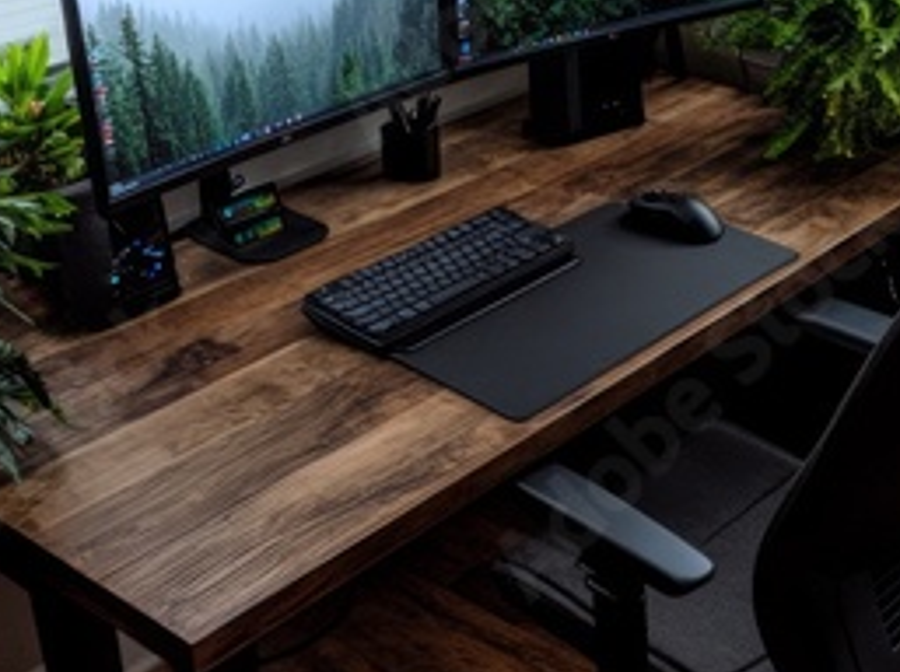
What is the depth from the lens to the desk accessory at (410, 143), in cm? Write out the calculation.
Edge pixels: (419, 95), (419, 183)
Actual span across the line of sight: about 12.8 cm
Span in pixels = 183 - 95 = 88 px
Focal length: about 1600 px
Depth = focal length * actual span / span in pixels = 1600 * 12.8 / 88 = 232.7 cm
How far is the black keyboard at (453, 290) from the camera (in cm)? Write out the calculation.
Edge pixels: (326, 335), (555, 230)
Actual span across the line of sight: about 31.2 cm
Span in pixels = sqrt((555 - 326)^2 + (335 - 230)^2) = 252 px
Depth = focal length * actual span / span in pixels = 1600 * 31.2 / 252 = 198.1 cm
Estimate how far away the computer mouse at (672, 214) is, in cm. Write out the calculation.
Edge pixels: (625, 205), (724, 228)
Actual span across the line of sight: about 13.8 cm
Span in pixels = sqrt((724 - 625)^2 + (228 - 205)^2) = 102 px
Depth = focal length * actual span / span in pixels = 1600 * 13.8 / 102 = 216.5 cm
